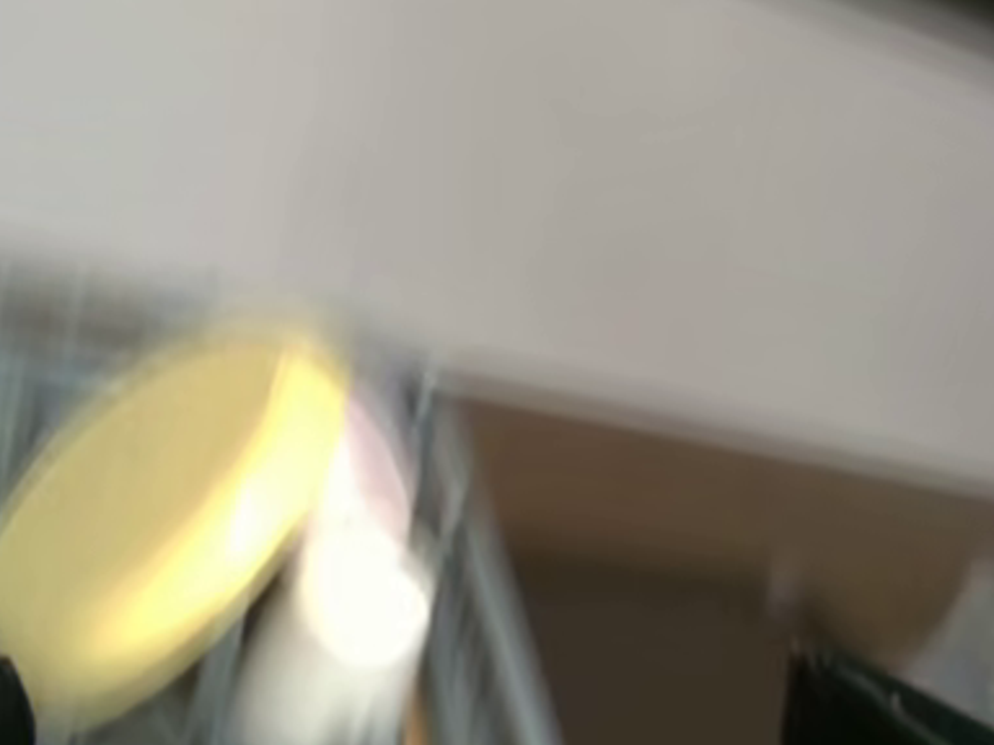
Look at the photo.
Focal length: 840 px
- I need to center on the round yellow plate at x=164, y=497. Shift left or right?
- Left.
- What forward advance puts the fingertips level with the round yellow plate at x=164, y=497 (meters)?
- Approximately 0.178 m.
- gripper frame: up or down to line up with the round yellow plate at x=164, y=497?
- Down.
